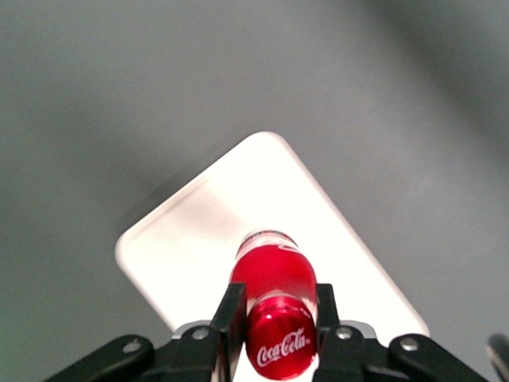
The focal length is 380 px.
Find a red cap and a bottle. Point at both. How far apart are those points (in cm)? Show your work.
Red cap: at (280, 342), depth ≈ 13.1 cm
Bottle: at (278, 277), depth ≈ 16.4 cm
Difference across the image ≈ 1.4 cm
Depth difference = 16.4 - 13.1 = 3.3 cm
Total distance = √(difference across the image² + depth difference²) = √(1.4² + 3.3²) = 3.6 cm
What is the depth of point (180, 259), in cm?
47.8
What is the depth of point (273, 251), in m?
0.181
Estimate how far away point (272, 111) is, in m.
0.475
